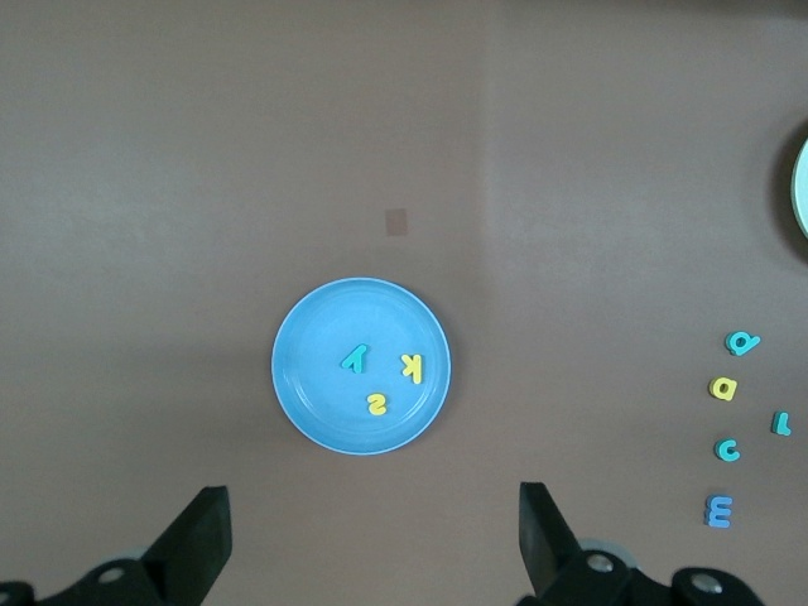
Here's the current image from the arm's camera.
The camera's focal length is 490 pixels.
As far as I can tell, the blue plate located at [309, 398] is 56.1 centimetres from the camera.
The blue plate located at [309, 398] is roughly 20.0 centimetres across.
